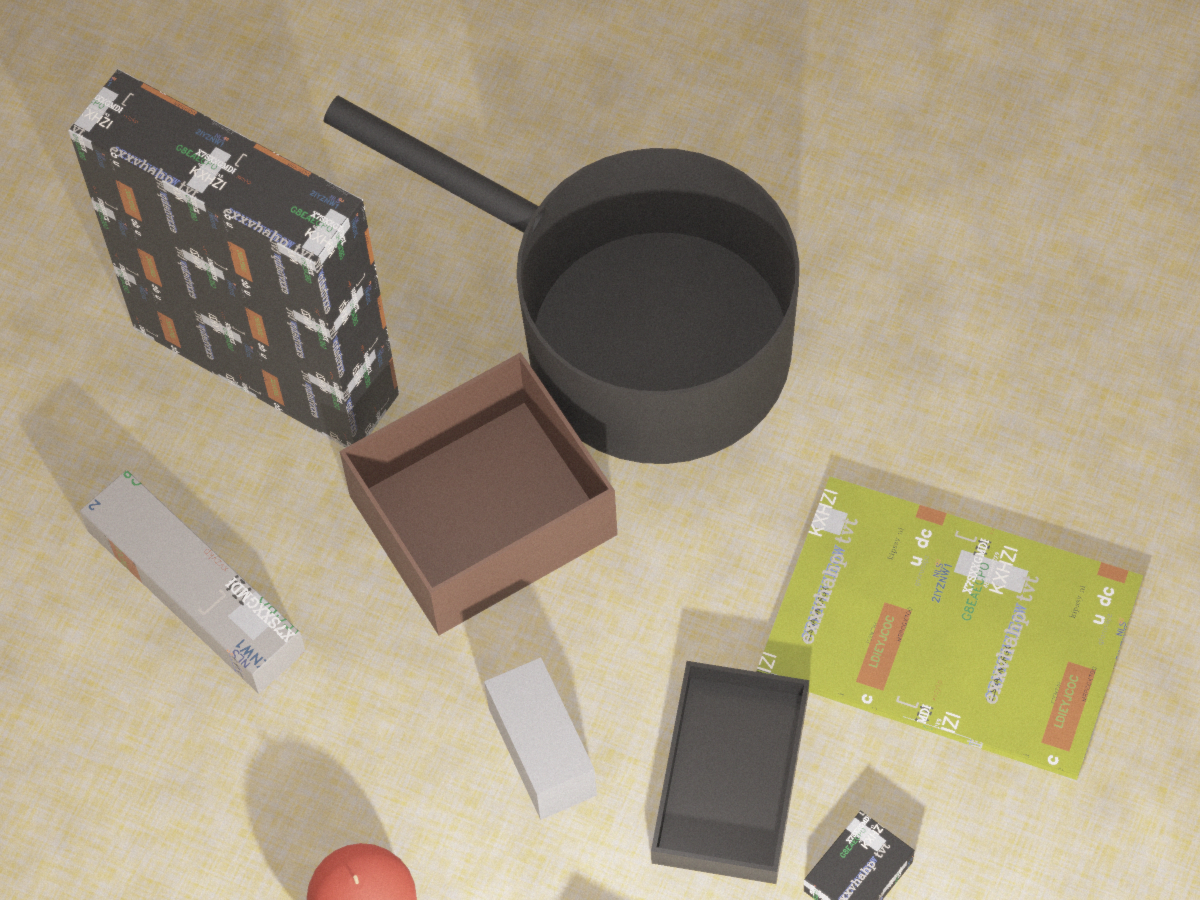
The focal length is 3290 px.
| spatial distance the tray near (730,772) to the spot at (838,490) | 0.7 feet. |
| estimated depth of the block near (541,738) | 7.3 feet. |
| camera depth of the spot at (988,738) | 7.4 feet. |
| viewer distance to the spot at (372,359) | 7.6 feet. |
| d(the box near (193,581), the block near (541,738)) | 0.9 feet. |
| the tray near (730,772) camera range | 7.4 feet. |
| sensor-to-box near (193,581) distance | 7.6 feet. |
